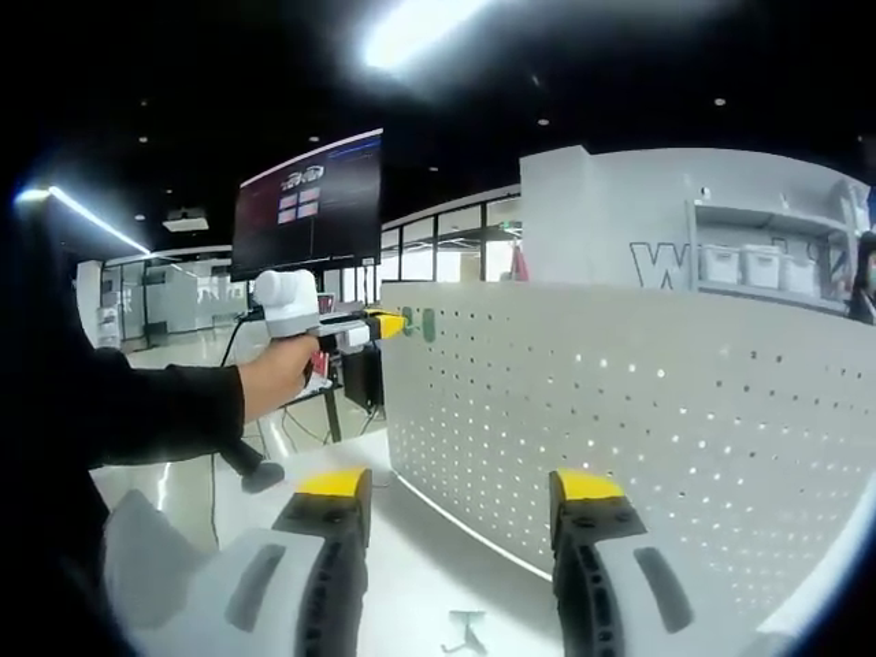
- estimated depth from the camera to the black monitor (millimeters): 625
